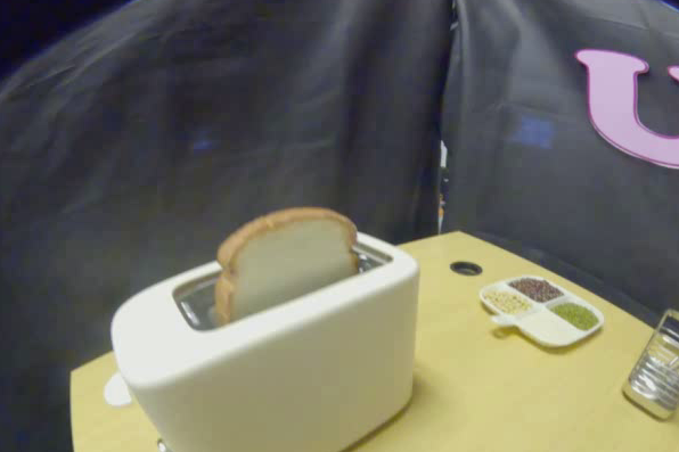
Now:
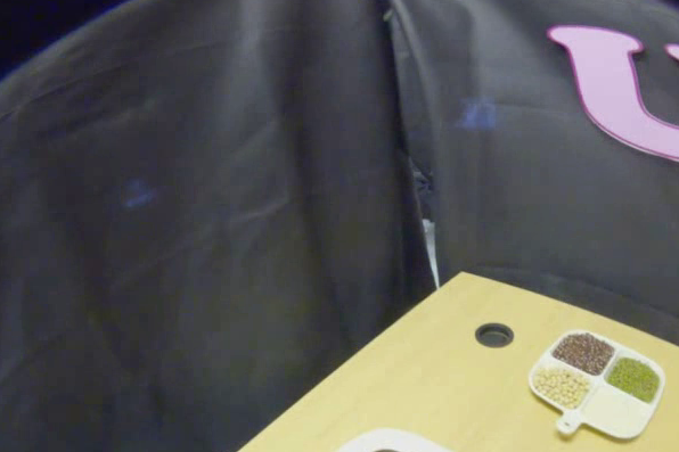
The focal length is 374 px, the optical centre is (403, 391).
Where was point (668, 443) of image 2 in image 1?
[592, 365]
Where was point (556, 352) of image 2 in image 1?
[511, 283]
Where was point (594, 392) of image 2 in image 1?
[533, 311]
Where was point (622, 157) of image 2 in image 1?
[611, 157]
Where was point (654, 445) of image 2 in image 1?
[579, 362]
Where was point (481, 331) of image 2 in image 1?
[456, 265]
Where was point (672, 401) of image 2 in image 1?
[606, 340]
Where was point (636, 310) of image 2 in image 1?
[602, 287]
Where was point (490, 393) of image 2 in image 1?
[445, 300]
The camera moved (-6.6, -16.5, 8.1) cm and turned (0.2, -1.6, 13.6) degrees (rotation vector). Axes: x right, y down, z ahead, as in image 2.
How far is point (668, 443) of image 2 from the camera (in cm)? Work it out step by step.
Match in image 1: (592, 365)
Lens distortion: too large to triangulate
Depth by eye: about 34.9 cm
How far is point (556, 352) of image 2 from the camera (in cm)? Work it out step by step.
Match in image 1: (511, 283)
Lens distortion: too large to triangulate
Depth by eye: about 45.1 cm
